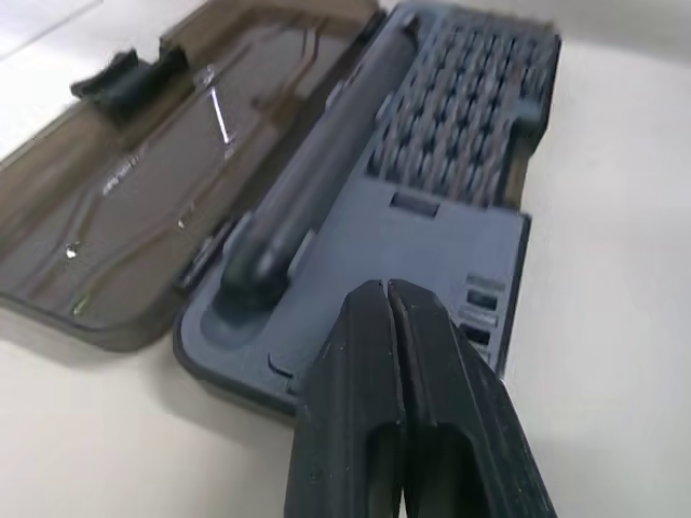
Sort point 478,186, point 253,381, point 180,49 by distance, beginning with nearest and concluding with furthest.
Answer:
point 253,381
point 478,186
point 180,49

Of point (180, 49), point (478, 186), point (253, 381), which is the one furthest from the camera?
point (180, 49)

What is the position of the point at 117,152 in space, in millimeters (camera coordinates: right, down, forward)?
(-90, -43, 166)

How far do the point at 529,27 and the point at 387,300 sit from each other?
181mm

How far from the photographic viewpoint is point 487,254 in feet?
0.399

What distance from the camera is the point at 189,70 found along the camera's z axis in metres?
0.197

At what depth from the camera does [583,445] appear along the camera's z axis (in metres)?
0.114

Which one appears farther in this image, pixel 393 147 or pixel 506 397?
pixel 393 147

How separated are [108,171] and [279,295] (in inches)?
3.85

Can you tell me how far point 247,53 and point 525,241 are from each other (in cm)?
16.0

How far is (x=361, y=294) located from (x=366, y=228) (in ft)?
0.146

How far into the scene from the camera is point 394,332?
2.75 inches

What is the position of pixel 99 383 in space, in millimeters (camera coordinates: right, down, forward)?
(-70, 35, 120)

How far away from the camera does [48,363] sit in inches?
4.89

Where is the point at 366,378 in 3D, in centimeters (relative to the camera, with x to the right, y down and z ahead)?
(0.3, 1.7, 6.1)

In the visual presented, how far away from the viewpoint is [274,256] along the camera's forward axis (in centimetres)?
11.1

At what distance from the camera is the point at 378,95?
0.518 feet

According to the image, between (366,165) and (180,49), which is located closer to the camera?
(366,165)

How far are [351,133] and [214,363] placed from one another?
0.086 m

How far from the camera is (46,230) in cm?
14.4

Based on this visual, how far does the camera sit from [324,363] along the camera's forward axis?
2.63 inches

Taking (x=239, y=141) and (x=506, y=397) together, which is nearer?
(x=506, y=397)
